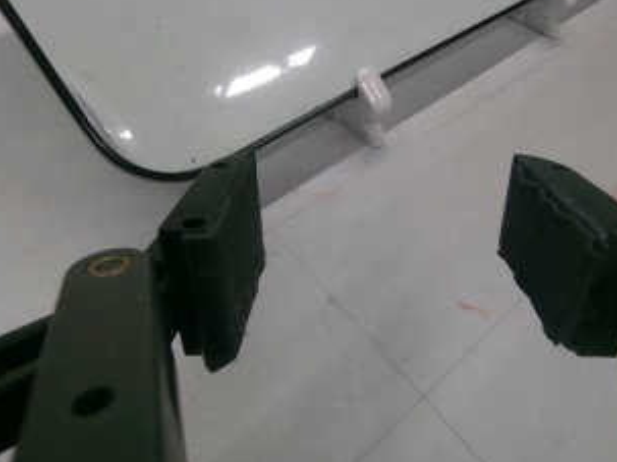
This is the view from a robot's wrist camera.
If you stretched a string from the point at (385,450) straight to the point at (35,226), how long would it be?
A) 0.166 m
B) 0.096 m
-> A)
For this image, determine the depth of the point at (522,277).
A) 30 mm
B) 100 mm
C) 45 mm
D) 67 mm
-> B)
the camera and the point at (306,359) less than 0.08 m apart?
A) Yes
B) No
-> B)
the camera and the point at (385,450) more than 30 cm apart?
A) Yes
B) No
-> B)
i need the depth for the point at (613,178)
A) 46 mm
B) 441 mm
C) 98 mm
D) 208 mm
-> D)
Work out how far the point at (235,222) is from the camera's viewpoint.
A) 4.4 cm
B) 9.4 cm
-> B)
